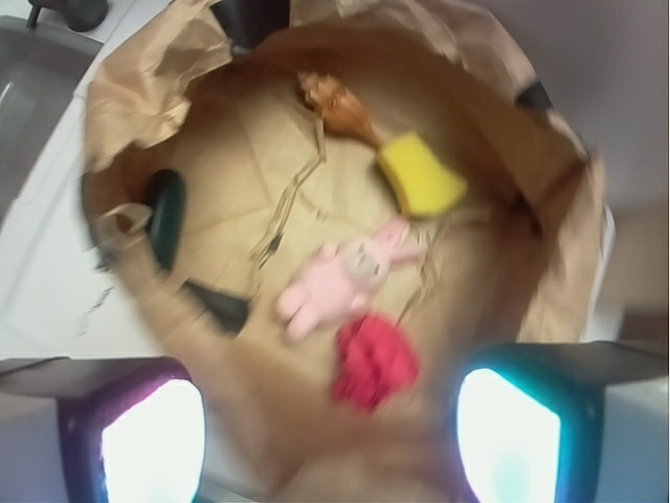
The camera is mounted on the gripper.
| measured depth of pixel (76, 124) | 27.0 cm. |
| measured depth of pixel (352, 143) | 25.6 cm. |
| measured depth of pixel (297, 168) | 24.7 cm. |
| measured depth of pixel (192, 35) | 17.8 cm. |
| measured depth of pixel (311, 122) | 25.0 cm. |
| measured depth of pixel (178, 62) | 17.8 cm. |
